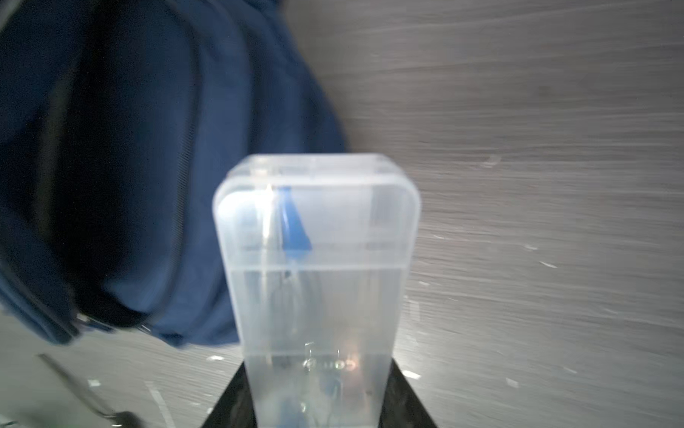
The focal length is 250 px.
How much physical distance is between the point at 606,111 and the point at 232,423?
289mm

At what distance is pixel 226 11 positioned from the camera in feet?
0.446

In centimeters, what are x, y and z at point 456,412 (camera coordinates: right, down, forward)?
(10.0, 16.5, 23.4)

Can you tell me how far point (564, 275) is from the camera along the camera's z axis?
214mm

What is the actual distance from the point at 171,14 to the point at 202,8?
0.056ft

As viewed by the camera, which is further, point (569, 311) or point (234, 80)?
point (569, 311)

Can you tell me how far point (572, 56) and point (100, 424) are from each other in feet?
2.186

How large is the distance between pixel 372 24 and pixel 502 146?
6.04 inches

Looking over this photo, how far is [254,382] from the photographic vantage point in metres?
0.060

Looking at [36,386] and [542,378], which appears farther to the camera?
[36,386]

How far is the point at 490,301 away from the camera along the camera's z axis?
225 millimetres

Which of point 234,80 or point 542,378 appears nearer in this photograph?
point 234,80

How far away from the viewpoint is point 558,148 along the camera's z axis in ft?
0.696

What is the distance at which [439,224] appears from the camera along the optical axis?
0.231 meters

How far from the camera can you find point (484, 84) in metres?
0.221

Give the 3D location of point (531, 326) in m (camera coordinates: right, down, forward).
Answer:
(0.152, 0.085, 0.220)

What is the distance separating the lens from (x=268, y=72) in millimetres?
145

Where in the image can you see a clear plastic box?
(316, 264)
